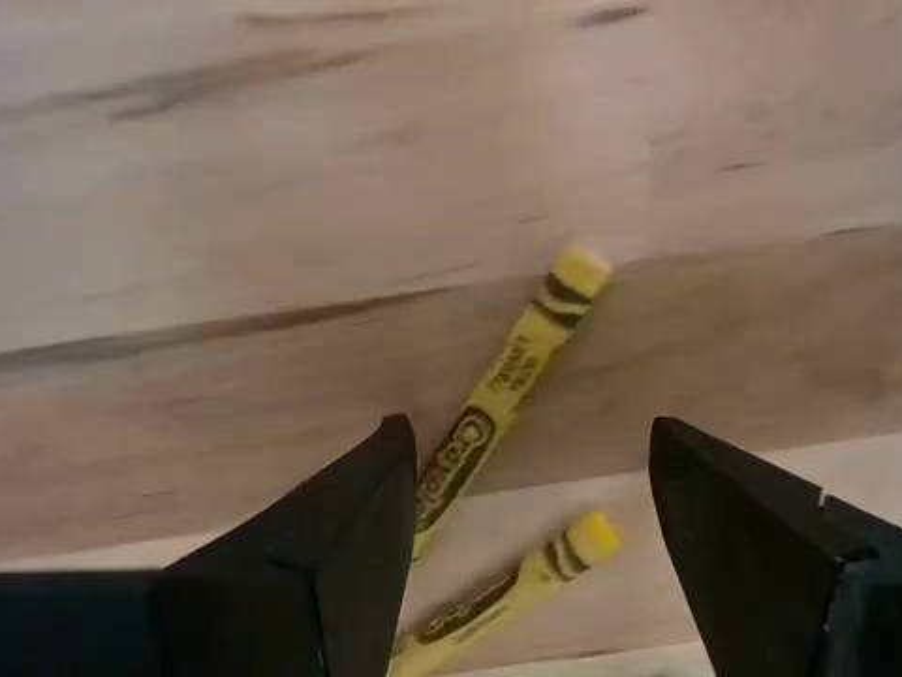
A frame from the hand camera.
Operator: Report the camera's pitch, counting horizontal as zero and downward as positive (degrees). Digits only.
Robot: 63
